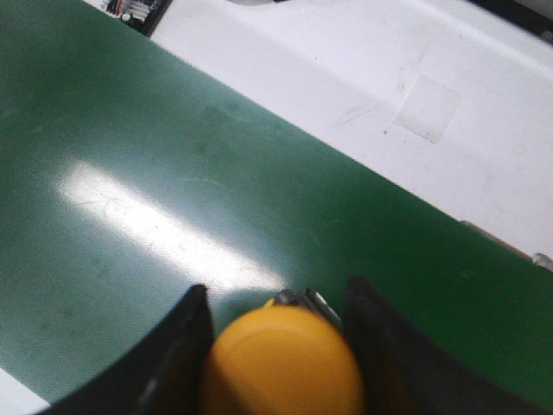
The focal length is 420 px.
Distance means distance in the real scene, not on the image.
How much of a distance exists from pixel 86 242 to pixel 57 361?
0.05 metres

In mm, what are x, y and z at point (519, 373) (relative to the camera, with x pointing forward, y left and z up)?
(167, -96, -68)

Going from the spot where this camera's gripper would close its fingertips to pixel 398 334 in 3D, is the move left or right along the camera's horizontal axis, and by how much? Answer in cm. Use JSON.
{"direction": "right", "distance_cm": 2.1}

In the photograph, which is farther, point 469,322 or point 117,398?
point 469,322

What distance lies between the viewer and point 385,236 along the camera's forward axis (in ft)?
0.59

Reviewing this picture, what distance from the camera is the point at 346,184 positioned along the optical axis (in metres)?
0.19

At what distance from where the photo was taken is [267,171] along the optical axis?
187 mm

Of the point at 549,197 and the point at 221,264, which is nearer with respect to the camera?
the point at 221,264

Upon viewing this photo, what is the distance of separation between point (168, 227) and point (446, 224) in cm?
11.8

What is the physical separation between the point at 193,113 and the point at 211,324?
0.11 meters

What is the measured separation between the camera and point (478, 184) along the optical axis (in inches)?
10.26

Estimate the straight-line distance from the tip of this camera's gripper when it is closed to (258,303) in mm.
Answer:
58

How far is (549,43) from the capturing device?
0.948ft

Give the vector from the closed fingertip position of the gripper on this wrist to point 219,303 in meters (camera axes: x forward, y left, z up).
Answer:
(0.056, 0.025, -0.011)

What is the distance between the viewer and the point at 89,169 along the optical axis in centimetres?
18.6

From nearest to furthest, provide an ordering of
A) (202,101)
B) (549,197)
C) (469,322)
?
(469,322)
(202,101)
(549,197)

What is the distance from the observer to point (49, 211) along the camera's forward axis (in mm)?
181

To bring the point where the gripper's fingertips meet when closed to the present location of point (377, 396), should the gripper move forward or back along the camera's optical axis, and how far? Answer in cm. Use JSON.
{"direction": "back", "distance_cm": 3.1}

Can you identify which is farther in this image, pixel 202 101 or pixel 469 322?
pixel 202 101

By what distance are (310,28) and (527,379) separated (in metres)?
0.23

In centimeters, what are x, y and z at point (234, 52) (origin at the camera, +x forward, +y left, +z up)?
(28.4, 2.6, 9.6)

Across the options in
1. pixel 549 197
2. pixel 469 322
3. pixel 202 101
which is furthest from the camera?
pixel 549 197

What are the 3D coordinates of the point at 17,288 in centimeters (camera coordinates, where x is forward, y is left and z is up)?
(17.3, 10.3, -3.7)

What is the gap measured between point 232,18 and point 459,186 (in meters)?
0.18

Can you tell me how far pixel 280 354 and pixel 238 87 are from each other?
21.0 centimetres

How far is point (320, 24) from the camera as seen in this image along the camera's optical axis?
292 mm

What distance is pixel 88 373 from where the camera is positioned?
0.17 meters
